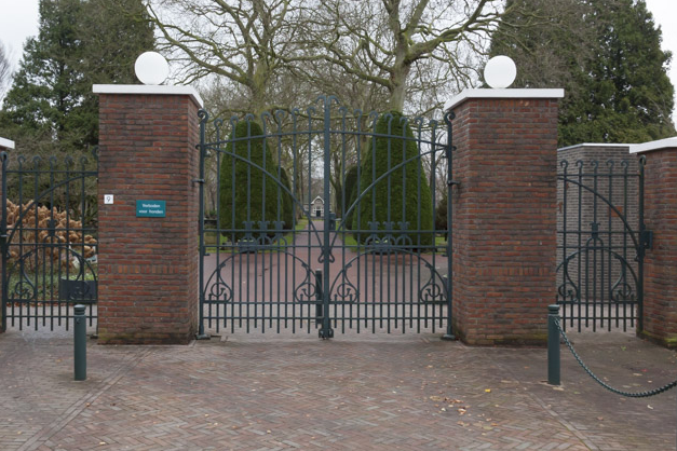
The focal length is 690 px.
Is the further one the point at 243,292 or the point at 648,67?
the point at 648,67

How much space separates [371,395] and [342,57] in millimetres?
16600

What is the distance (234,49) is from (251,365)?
53.8ft

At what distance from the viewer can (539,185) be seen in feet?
30.3

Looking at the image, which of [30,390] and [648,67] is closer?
[30,390]

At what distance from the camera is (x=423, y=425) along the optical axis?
594cm

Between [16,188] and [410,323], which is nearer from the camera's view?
[410,323]

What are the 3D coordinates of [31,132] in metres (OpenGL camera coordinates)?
(-14.34, 4.37, -31.49)

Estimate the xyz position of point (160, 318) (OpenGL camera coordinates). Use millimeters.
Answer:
(-2357, -1233, -8992)

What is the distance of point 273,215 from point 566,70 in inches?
435

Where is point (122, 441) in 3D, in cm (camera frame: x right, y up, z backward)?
(-169, -169, -531)

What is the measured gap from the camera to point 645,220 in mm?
9927

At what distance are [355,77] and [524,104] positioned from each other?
52.4ft

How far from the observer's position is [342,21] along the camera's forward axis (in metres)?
21.6

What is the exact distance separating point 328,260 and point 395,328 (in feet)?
6.19

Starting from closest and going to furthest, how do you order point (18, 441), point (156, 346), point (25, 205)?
1. point (18, 441)
2. point (156, 346)
3. point (25, 205)

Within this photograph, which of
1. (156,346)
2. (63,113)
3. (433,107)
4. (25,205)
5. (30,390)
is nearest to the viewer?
(30,390)

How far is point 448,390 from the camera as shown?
23.3ft

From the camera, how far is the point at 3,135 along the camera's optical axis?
1241 inches

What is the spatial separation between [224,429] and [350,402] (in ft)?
4.56

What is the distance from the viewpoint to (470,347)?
9176 millimetres

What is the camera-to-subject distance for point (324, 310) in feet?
32.1

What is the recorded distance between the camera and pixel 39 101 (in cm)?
3255
